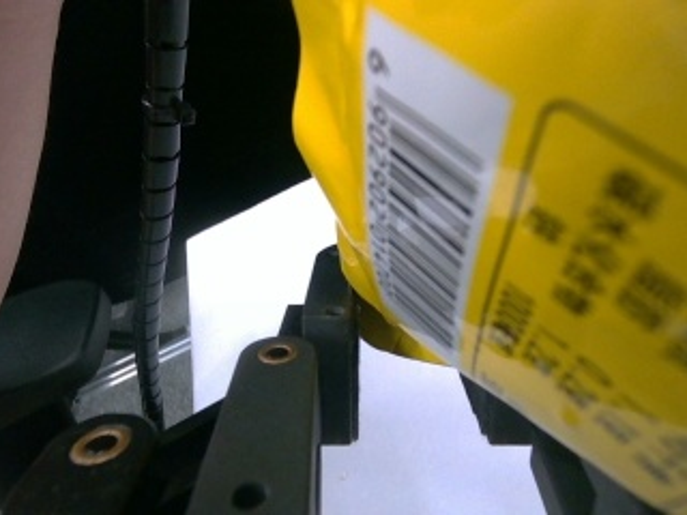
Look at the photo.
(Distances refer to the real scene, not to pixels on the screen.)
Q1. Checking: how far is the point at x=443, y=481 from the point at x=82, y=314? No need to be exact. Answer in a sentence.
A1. I'd say 8 inches.

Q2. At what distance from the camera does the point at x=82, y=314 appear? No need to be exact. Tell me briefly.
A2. Approximately 11 inches.

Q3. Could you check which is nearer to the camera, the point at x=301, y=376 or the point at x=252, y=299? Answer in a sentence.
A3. The closer one is the point at x=301, y=376.

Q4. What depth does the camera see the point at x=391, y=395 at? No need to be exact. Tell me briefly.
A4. Looks like 9 inches.

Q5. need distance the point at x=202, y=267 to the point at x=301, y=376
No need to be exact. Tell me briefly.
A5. About 12 inches apart.

